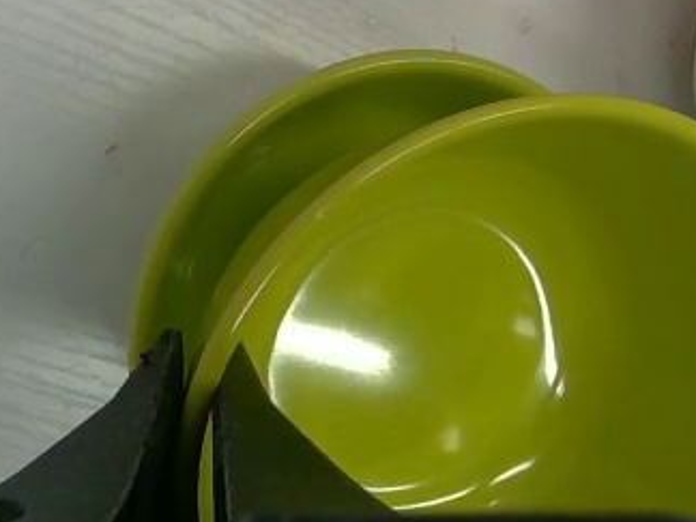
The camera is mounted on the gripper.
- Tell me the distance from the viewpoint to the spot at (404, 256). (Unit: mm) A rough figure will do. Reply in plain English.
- Measured from the camera, the spot at (404, 256) is 177 mm away.
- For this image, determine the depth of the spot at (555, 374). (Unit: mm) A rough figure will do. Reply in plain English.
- The spot at (555, 374) appears at a camera distance of 190 mm.
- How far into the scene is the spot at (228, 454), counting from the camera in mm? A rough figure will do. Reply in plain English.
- The camera's distance to the spot at (228, 454) comes out to 91 mm.
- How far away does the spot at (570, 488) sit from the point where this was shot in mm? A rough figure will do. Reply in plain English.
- From the viewpoint of this photo, the spot at (570, 488) is 186 mm away.
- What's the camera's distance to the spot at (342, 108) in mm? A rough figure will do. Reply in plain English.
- Relative to the camera, the spot at (342, 108) sits at a depth of 167 mm.
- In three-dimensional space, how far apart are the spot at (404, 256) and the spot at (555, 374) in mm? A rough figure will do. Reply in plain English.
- The distance from the spot at (404, 256) to the spot at (555, 374) is 44 mm.
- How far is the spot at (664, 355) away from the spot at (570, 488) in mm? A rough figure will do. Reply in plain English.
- In the real scene, the spot at (664, 355) and the spot at (570, 488) are separated by 36 mm, point to point.
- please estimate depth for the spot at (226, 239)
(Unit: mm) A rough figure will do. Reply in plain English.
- The camera is separated from the spot at (226, 239) by 178 mm.
